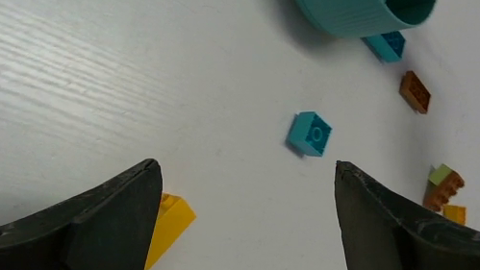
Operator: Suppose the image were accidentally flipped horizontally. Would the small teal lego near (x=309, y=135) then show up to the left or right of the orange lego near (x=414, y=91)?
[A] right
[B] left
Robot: A
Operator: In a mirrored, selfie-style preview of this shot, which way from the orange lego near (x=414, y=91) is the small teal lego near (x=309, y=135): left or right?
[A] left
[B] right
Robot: B
